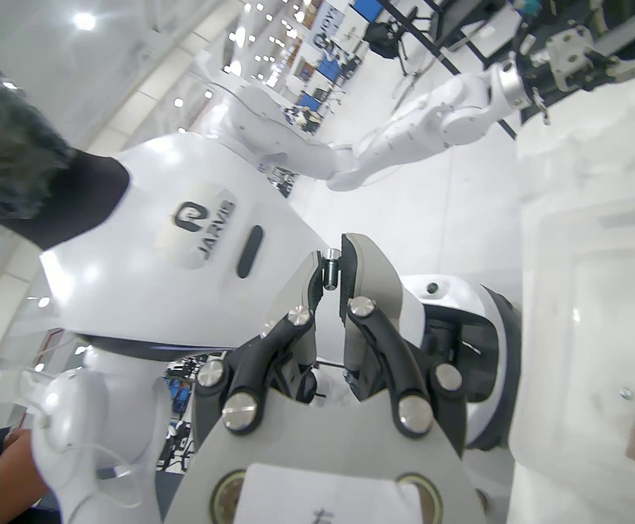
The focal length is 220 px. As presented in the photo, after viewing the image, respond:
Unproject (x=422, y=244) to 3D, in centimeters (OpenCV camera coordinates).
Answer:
(54.9, -0.1, 140.4)

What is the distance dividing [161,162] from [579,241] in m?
0.60

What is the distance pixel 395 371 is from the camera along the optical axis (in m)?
0.07

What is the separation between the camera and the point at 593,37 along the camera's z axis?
10.76 inches

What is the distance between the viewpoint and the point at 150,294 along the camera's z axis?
0.25m

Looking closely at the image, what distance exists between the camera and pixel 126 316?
0.803ft

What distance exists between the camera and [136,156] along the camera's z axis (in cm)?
30.1

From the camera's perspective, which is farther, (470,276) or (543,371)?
(470,276)

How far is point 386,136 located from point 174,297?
44.8cm

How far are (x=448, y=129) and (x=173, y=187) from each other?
43.0 cm

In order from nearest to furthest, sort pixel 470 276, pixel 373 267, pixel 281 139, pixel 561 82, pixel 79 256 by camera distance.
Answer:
pixel 373 267
pixel 79 256
pixel 561 82
pixel 281 139
pixel 470 276

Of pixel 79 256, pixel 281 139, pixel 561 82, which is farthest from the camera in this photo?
pixel 281 139

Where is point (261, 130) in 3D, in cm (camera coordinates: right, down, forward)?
(-13.5, -20.5, 39.6)

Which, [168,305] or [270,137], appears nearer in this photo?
[168,305]

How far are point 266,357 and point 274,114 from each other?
44.5 cm

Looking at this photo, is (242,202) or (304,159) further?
(304,159)

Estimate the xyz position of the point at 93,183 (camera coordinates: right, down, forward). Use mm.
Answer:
(-284, -72, 258)

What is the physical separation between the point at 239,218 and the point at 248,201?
0.099 ft

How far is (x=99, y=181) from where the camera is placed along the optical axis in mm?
261

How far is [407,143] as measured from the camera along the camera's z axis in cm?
42.7

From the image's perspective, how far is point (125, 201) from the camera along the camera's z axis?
26.6cm

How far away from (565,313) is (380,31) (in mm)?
3175

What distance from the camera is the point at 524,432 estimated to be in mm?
284
